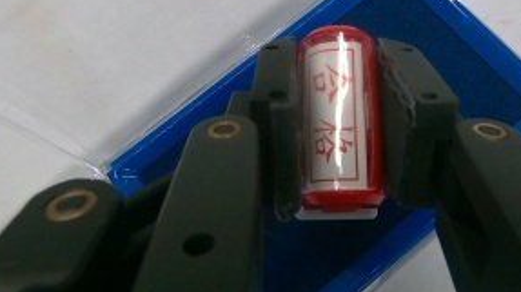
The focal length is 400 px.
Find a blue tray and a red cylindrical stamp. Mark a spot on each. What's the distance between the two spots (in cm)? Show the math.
Blue tray: at (329, 256), depth: about 12.1 cm
Red cylindrical stamp: at (336, 51), depth: about 10.5 cm
Difference across the image: about 6.1 cm
Depth difference = 12.1 - 10.5 = 1.6 cm
Distance = sqrt(difference across the image^2 + depth difference^2) = sqrt(6.1^2 + 1.6^2) = 6.3 cm
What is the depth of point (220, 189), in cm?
6.4
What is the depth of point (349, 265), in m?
0.120
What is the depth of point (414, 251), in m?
0.133
